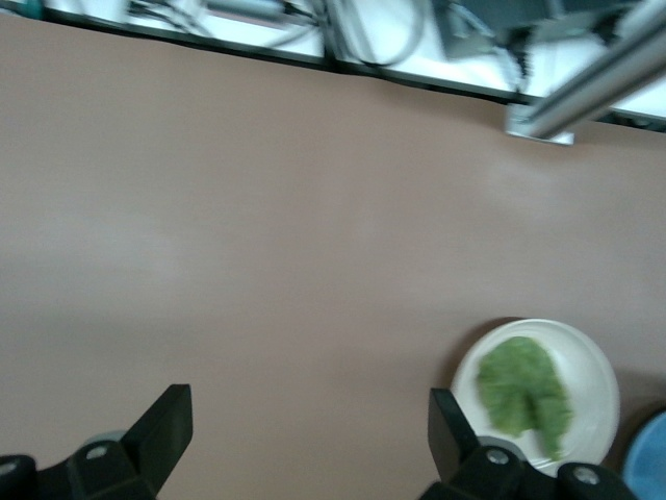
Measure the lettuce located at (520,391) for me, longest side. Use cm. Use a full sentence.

The longest visible dimension of the lettuce located at (520,391) is 14.4cm.

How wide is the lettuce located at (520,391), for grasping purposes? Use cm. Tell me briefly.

The width of the lettuce located at (520,391) is 9.7cm.

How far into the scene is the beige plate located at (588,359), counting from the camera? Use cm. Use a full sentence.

The range from the camera to the beige plate located at (588,359) is 47.0cm.

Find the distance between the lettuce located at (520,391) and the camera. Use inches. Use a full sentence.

The estimated depth of the lettuce located at (520,391) from the camera is 18.2in.

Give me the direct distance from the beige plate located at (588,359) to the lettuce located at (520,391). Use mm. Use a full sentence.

The lettuce located at (520,391) lies at a distance from the beige plate located at (588,359) of about 90mm.

